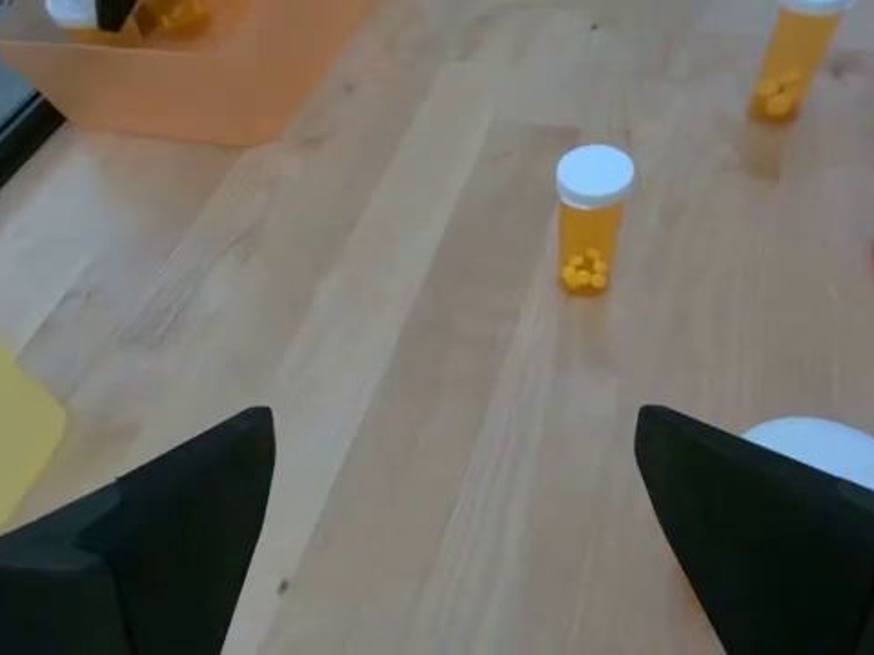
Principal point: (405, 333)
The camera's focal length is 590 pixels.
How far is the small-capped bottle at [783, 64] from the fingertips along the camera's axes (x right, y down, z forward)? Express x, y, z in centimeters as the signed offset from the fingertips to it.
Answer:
(16.2, -14.1, 15.5)
